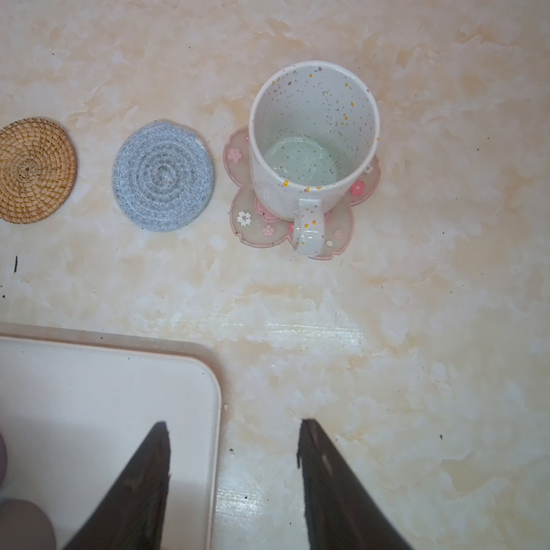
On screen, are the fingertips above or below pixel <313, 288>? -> The fingertips appear below pixel <313, 288> in the frame.
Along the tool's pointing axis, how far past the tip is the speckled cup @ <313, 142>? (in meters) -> The approach depth from the fingertips to the speckled cup @ <313, 142> is about 0.252 m.
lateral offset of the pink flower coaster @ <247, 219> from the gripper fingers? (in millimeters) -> For the fingers to line up with the pink flower coaster @ <247, 219>, the hand should shift 17 mm right.
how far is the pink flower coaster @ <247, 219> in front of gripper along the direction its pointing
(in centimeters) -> Only counting the approach direction, the pink flower coaster @ <247, 219> is forward of the fingertip plane by 22.9 cm.
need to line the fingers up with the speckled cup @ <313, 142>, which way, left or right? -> From the hand's current position, the speckled cup @ <313, 142> is to the right.
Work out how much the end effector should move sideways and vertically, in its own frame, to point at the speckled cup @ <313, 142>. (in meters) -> Aligning the claw with the speckled cup @ <313, 142> in gripper coordinates takes 0.081 m right and 0.051 m up.
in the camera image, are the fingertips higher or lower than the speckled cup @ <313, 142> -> The fingertips are lower in the camera image.
